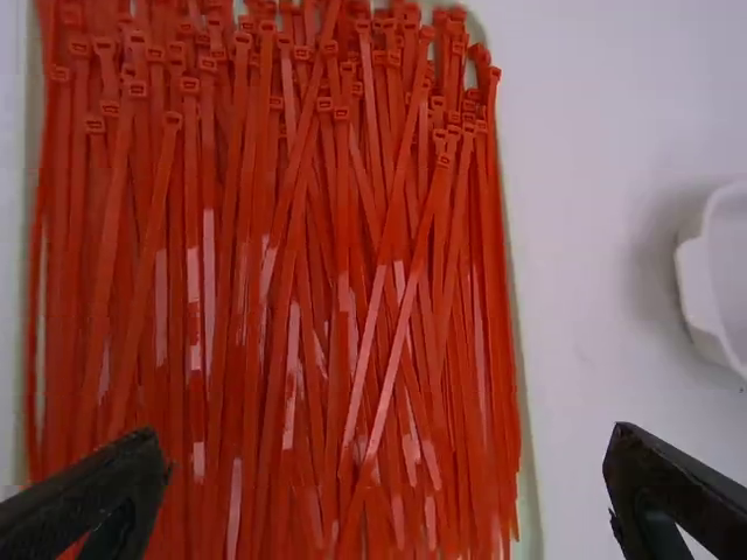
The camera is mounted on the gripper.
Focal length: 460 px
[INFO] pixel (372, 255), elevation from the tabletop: 2 cm
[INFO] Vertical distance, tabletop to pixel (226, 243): 2 cm
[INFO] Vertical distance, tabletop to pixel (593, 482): 0 cm
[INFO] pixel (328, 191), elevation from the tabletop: 2 cm
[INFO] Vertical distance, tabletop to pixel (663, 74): 0 cm
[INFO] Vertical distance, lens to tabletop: 26 cm
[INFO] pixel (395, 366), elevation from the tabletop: 2 cm
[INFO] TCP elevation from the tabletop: 16 cm
